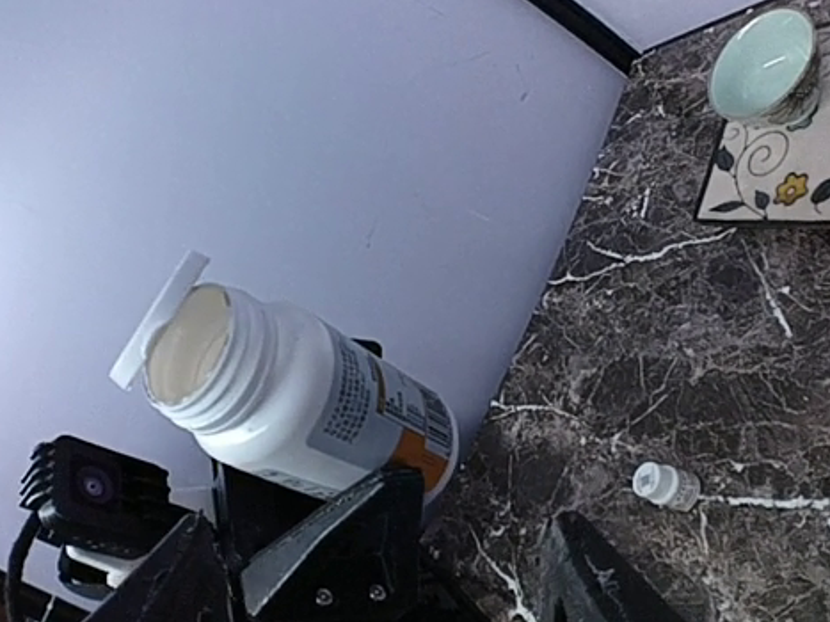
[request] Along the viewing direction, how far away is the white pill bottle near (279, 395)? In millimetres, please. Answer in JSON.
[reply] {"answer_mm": 147}
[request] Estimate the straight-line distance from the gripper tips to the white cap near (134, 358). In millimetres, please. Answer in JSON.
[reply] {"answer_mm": 83}
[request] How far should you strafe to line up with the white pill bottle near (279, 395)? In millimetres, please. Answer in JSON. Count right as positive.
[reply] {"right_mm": -25}
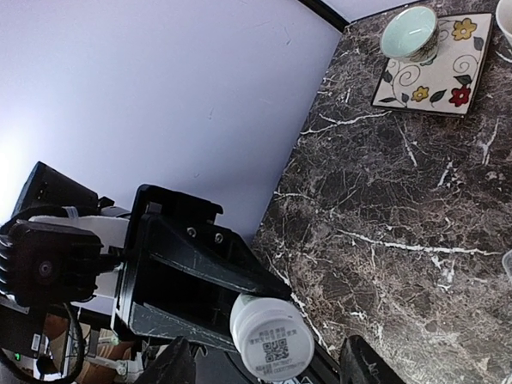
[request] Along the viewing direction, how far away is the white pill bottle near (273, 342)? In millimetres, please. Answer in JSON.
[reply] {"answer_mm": 91}
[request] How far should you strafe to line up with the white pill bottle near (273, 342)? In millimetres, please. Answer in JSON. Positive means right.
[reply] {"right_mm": 2}
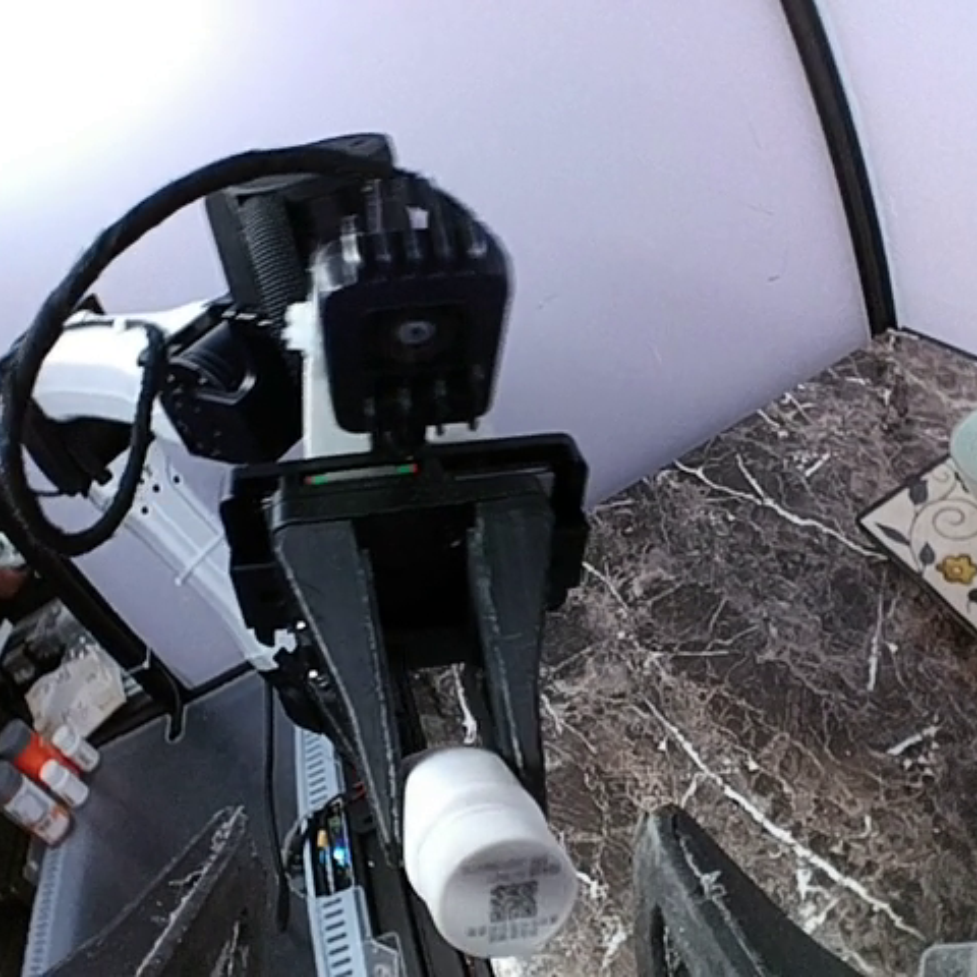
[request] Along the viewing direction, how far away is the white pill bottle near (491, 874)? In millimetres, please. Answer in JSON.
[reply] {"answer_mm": 102}
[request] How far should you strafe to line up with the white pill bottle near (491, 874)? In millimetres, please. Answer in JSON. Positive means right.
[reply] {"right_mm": 7}
